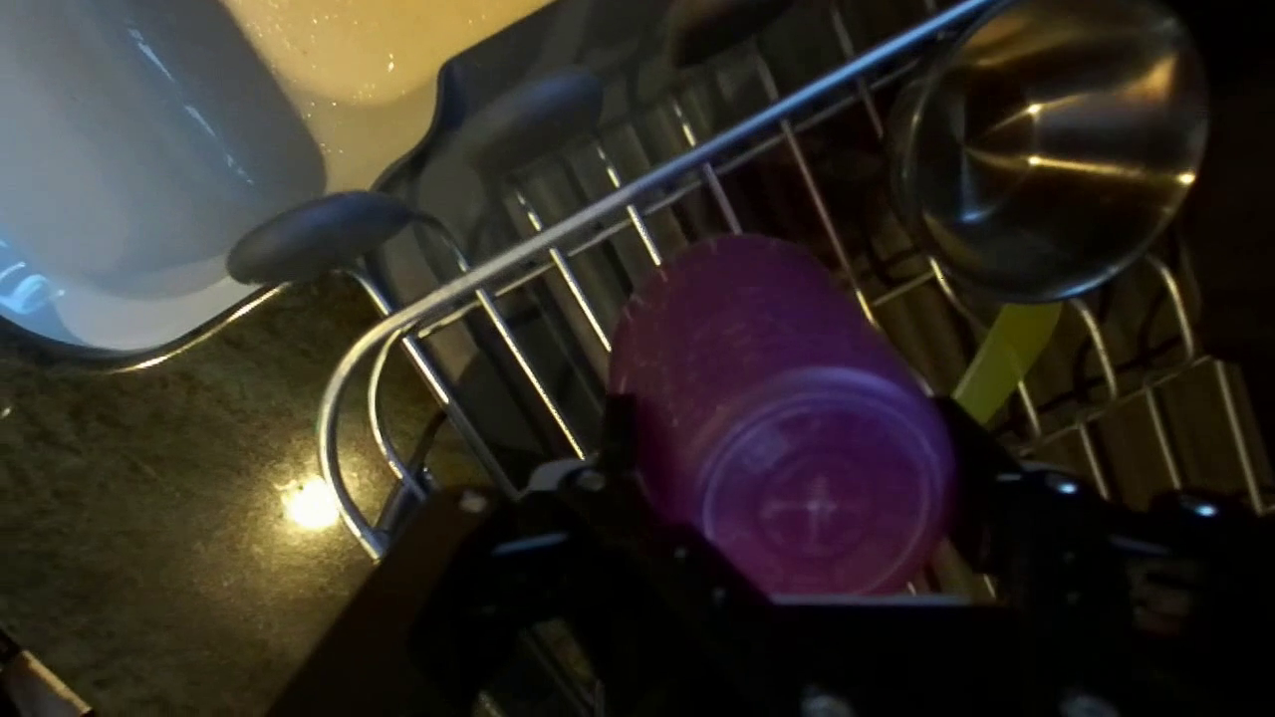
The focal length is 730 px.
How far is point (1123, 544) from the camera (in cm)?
11.3
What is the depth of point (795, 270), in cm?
18.2
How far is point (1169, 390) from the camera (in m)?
0.297
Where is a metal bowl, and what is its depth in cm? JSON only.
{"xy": [1066, 149], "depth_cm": 23.8}
